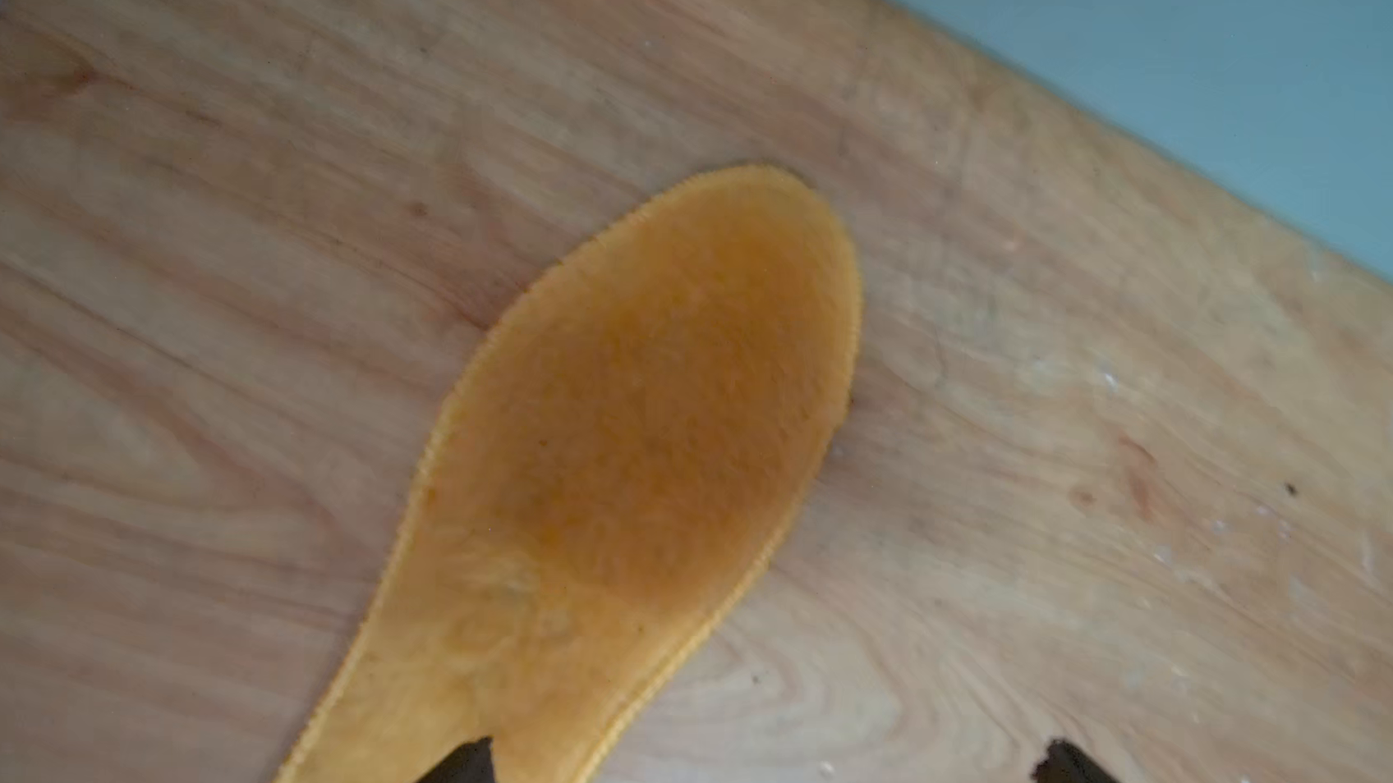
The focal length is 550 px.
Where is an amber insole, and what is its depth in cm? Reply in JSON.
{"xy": [644, 412], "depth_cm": 13.6}
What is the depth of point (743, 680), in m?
0.141
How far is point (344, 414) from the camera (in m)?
0.124
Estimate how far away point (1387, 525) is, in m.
0.185
